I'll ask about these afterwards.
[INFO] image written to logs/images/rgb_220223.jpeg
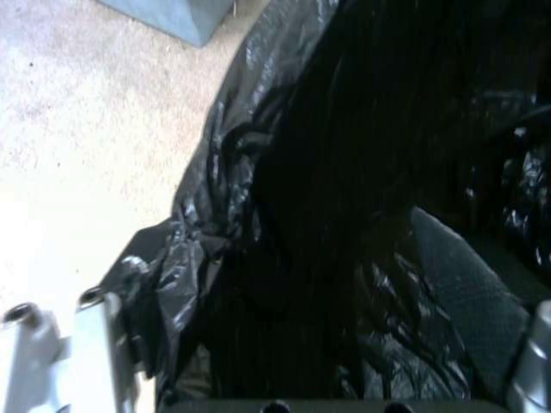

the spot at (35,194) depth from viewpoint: 39.8 cm.
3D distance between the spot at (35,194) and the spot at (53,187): 2.8 cm.
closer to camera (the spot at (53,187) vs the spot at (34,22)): The spot at (53,187).
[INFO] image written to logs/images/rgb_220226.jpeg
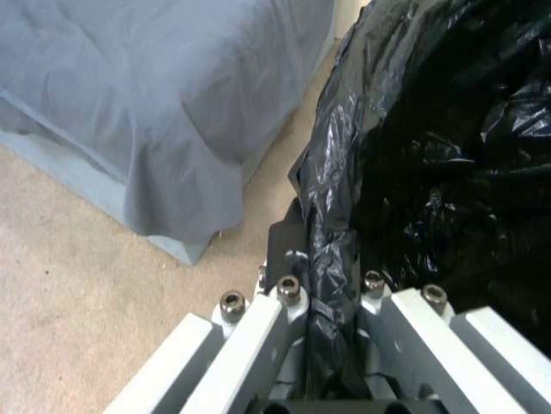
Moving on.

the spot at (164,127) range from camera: 34.6 cm.
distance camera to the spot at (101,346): 49.7 cm.
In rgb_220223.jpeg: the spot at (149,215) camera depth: 36.2 cm.
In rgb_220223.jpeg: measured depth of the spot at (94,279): 34.1 cm.
